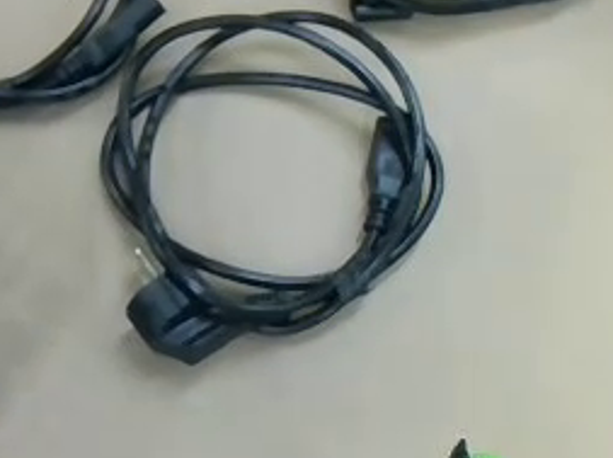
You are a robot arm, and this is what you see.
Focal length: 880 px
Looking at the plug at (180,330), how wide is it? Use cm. 2.7
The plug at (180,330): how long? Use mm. 41
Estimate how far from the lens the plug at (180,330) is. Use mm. 371
